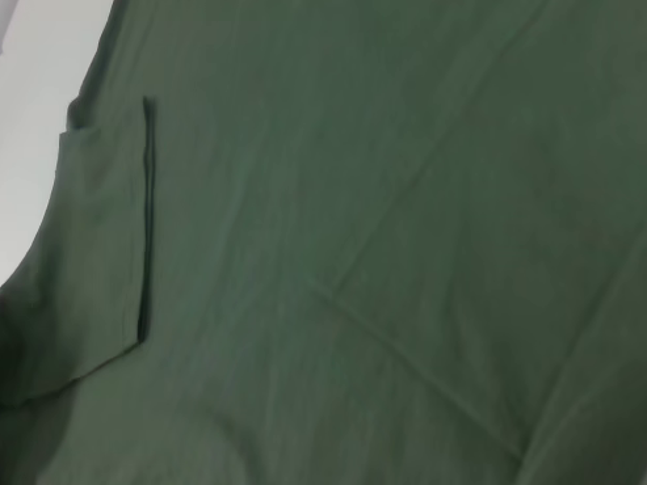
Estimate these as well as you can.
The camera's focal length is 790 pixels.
How distant is the point at [377, 323] from the cloth at pixel [437, 199]?
[a] 0.076 metres [b] 0.051 metres
Answer:
b
I'd like the distance from the camera to the cloth at pixel [437, 199].
[a] 0.175 metres [b] 0.294 metres
Answer:
b
hey which is further back, the point at [53, 430] or the point at [50, 160]
[a] the point at [50, 160] [b] the point at [53, 430]
Answer:
a
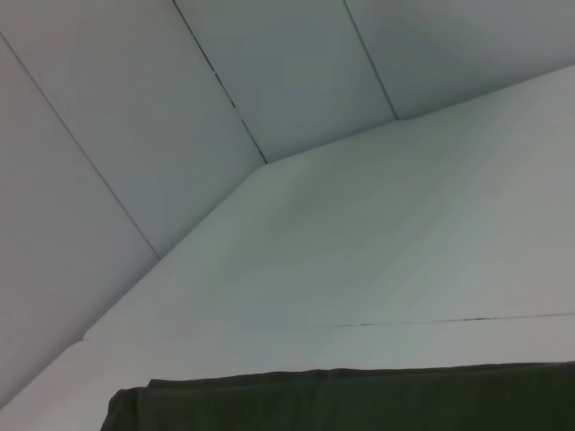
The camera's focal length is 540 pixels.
How distant is the pale panelled wall at pixel [136, 108] from the point at [250, 142]?
[a] 0.299 metres [b] 0.141 metres
Answer:
a
I'd like the distance from the camera to the pale panelled wall at pixel [136, 108].
[a] 0.233 metres [b] 1.093 metres [c] 0.108 metres [d] 0.505 metres
Answer:
b
hey which is further back, the point at [250, 142] or the shirt at pixel [359, 399]
[a] the point at [250, 142] [b] the shirt at pixel [359, 399]
Answer:
a
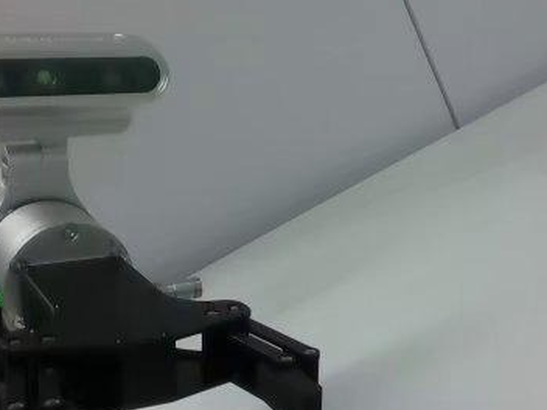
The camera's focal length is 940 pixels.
How distant is the point at [72, 87] from the point at [379, 252]?
[a] 0.368 metres [b] 1.690 metres [c] 0.789 metres [d] 0.172 metres
Answer:
a
I'd like the distance from the camera to the point at [222, 345].
[a] 0.176 metres [b] 0.358 metres [c] 1.470 metres [d] 0.725 metres
Answer:
b
hey which is further back, the point at [243, 145] or the point at [72, 87]
[a] the point at [243, 145] [b] the point at [72, 87]
Answer:
a
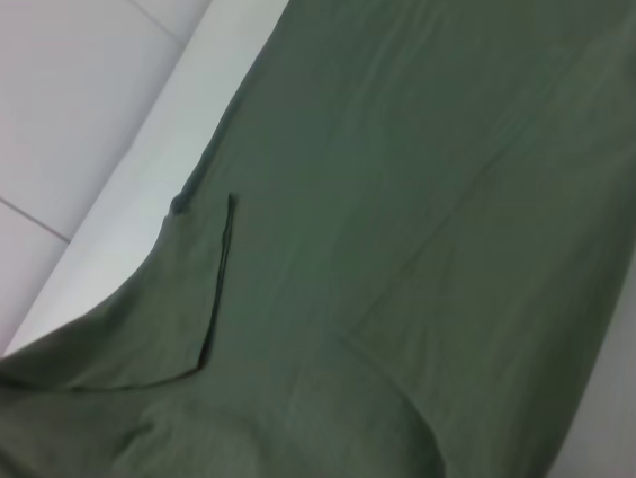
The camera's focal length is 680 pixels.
How distant is the point at [150, 178] from the shirt at pixel [410, 223]?
[a] 0.270 metres [b] 0.540 metres [c] 0.135 metres
Answer:
b
I'd like the distance from the camera to the point at [150, 178].
[a] 1.657 metres [b] 0.845 metres
Answer:
b
hey which is further back, the point at [275, 226] or the shirt at pixel [410, 223]
[a] the point at [275, 226] [b] the shirt at pixel [410, 223]
Answer:
a
